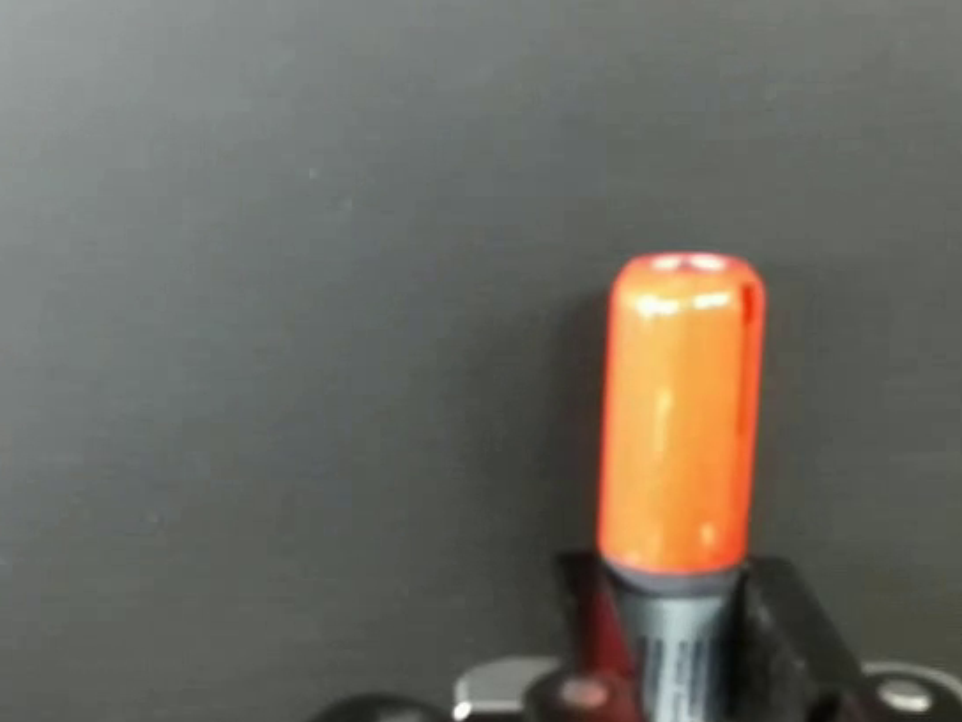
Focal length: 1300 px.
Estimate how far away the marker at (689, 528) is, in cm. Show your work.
True span ≈ 1.8 cm
Edge pixels: (597, 522), (747, 533)
Apparent span = sqrt((747 - 597)^2 + (533 - 522)^2) = 150 px
Depth = focal length * true span / apparent span = 1300 * 1.8 / 150 = 15.6 cm
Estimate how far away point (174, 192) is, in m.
0.166
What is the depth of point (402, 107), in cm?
16.3
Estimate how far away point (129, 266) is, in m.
0.169
